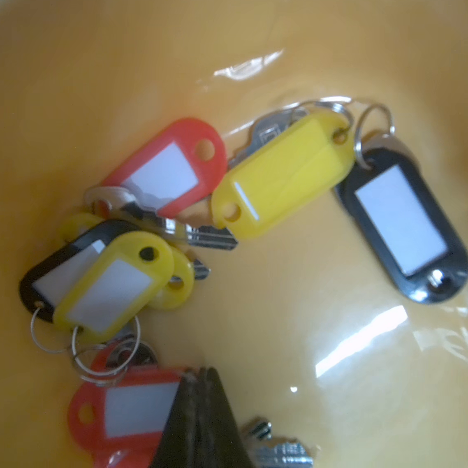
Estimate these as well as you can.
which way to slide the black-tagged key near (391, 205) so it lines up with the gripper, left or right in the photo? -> left
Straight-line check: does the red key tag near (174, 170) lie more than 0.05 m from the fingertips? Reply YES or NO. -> YES
